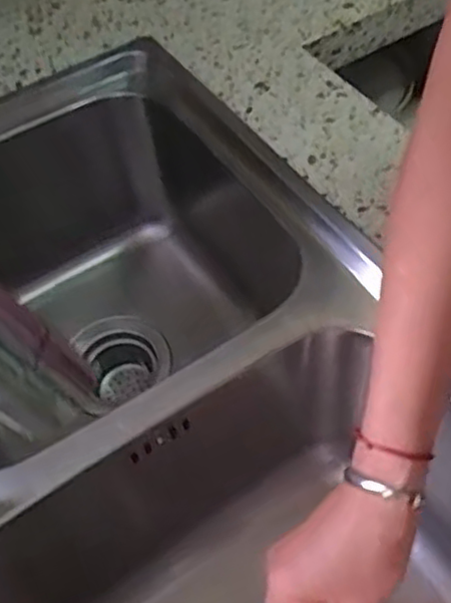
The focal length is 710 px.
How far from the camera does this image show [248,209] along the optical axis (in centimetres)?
81.8

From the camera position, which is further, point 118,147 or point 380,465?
point 118,147

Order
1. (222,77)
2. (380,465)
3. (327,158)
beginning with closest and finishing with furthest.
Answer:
(380,465) → (327,158) → (222,77)

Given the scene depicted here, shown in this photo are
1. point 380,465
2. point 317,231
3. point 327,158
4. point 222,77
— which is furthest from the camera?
point 222,77

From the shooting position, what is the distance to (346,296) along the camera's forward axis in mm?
496

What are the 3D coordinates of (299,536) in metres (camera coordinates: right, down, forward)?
(0.041, 0.128, 0.391)

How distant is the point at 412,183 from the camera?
0.36 meters

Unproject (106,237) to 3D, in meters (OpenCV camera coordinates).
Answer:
(-0.124, -0.068, 0.744)

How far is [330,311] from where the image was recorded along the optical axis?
0.49m

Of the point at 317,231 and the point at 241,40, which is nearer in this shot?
the point at 317,231

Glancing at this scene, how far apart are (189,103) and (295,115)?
9.2cm

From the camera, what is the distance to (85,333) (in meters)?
0.72

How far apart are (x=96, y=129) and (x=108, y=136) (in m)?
0.01

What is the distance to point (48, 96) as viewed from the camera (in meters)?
0.64

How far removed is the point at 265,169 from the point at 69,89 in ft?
0.72

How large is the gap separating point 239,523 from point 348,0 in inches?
20.28

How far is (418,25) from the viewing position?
2.401 ft

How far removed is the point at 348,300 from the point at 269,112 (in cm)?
20.8

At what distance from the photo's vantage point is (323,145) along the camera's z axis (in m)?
0.58

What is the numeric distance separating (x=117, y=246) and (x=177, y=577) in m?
0.34

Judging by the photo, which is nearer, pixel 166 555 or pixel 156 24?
pixel 166 555

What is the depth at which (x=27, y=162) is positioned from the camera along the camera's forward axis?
65.6 centimetres

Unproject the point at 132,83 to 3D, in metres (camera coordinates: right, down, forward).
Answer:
(-0.086, -0.204, 0.655)
